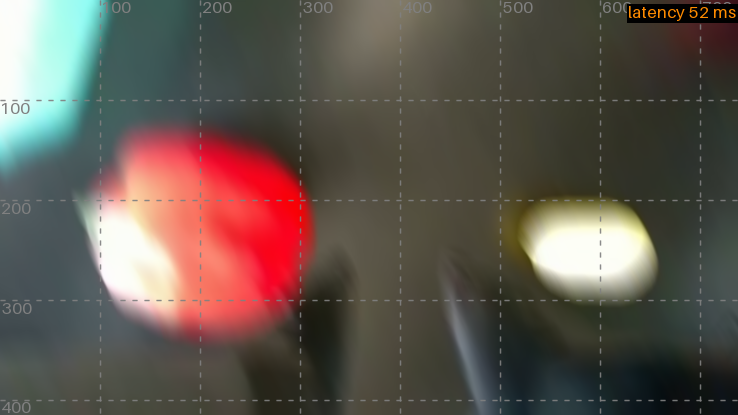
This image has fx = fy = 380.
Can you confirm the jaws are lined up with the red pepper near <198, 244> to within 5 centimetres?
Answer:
No.
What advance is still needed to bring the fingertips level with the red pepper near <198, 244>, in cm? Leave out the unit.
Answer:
3.4
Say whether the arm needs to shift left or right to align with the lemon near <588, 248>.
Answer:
right
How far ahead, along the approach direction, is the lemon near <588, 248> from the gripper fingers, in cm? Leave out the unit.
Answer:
9.4
